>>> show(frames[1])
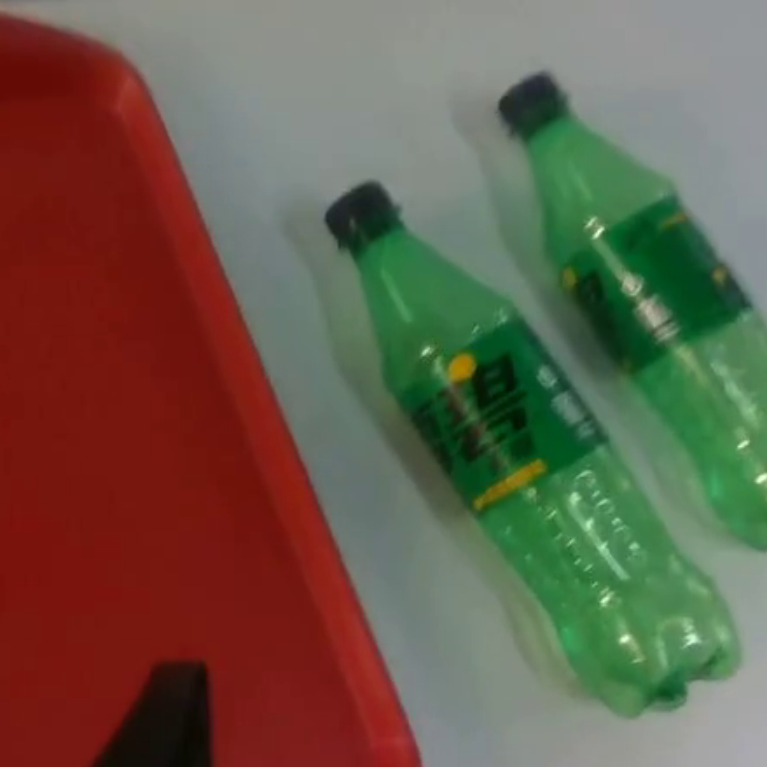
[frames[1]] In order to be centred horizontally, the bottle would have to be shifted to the left.
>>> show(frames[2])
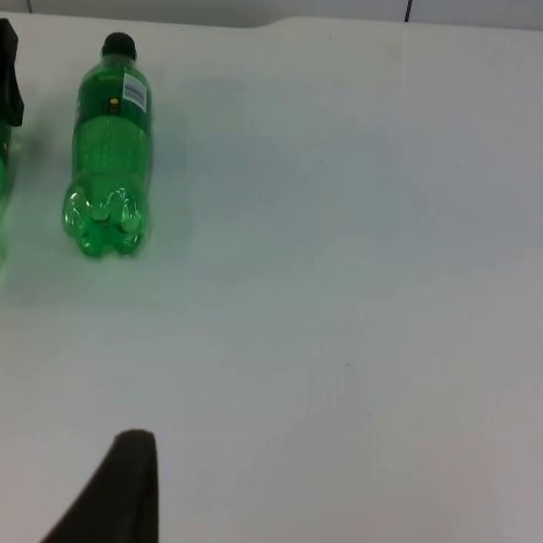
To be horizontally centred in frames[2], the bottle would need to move right.
